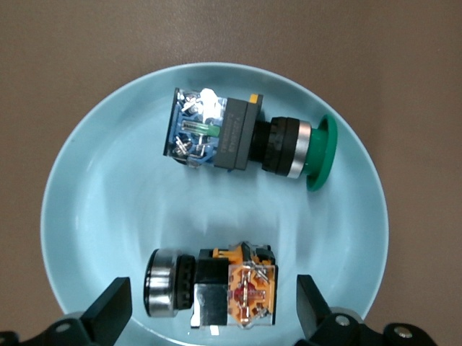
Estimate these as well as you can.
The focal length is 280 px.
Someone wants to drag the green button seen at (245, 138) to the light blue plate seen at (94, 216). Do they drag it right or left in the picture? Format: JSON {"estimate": "left"}
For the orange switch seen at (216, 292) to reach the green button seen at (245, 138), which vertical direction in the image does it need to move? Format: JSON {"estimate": "up"}
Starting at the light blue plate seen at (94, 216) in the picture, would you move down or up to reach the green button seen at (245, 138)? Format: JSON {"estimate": "up"}
